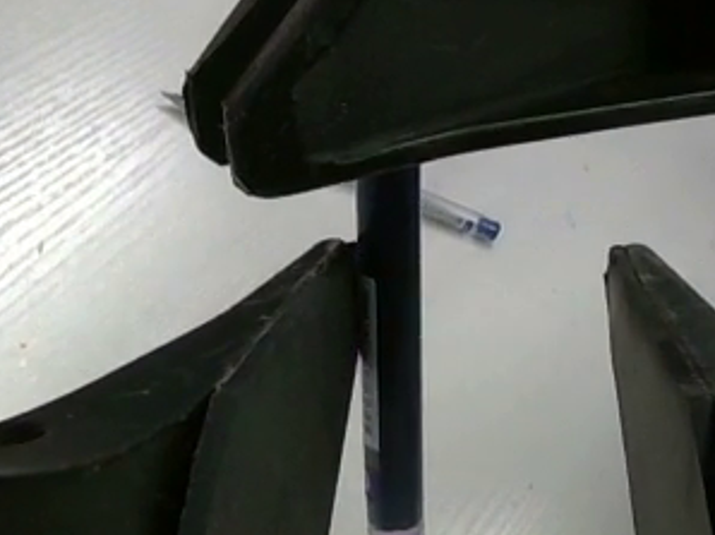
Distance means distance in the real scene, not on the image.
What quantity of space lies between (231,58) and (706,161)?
1.255 feet

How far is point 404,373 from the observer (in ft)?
0.49

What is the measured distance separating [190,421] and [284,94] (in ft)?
0.16

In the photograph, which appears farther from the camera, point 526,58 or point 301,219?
point 301,219

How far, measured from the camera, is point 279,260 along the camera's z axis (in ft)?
1.12

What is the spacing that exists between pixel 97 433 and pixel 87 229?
9.77 inches

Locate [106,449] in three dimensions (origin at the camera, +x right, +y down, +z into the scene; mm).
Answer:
(-18, 13, 74)

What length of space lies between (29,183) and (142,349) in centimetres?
6.4

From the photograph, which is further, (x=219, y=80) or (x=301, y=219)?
(x=301, y=219)

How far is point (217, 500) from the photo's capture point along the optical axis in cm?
8.3

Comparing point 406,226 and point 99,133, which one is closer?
point 406,226

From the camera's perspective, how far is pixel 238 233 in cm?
33.9

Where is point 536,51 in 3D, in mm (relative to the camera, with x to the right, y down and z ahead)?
(25, -30, 127)

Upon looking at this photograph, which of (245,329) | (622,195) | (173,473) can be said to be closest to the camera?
(173,473)

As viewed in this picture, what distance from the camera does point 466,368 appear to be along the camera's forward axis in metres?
0.35

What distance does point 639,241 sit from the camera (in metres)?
0.41

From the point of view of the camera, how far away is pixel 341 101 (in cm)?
12.1

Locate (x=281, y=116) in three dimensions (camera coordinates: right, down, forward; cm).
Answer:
(-0.9, -1.9, 11.9)

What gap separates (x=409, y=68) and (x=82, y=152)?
0.23 m

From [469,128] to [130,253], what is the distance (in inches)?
8.40

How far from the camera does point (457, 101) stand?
12.7 centimetres

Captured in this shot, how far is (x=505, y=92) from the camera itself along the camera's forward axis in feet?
0.42

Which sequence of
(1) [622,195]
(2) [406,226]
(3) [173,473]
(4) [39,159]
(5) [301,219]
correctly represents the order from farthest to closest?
(1) [622,195] → (5) [301,219] → (4) [39,159] → (2) [406,226] → (3) [173,473]
